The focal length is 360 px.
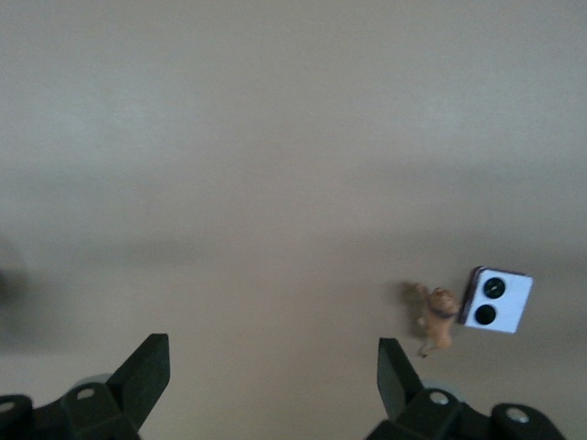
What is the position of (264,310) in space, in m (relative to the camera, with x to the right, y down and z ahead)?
(-0.044, 0.119, 0.491)

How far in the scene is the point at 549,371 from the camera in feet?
1.716

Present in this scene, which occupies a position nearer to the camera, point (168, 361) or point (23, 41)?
point (168, 361)

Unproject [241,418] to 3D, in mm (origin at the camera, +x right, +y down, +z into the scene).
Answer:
(-82, 291, 528)

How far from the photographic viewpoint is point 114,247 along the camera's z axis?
46.7 centimetres

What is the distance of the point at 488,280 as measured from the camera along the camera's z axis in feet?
1.545

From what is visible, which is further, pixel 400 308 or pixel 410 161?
pixel 400 308

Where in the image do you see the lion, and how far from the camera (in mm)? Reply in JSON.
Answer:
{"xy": [437, 316], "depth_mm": 436}

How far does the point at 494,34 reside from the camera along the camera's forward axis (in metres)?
0.421

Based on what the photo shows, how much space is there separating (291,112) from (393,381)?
1.207ft

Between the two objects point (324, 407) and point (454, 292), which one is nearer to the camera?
point (454, 292)

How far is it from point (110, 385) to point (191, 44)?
0.405 m

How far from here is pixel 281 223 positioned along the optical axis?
1.525ft

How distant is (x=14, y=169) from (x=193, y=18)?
0.958 ft

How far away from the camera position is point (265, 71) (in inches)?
16.70

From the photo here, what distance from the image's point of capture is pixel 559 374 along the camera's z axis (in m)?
0.524

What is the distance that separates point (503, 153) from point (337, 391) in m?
0.401

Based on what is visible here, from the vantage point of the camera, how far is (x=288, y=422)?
53.1 cm
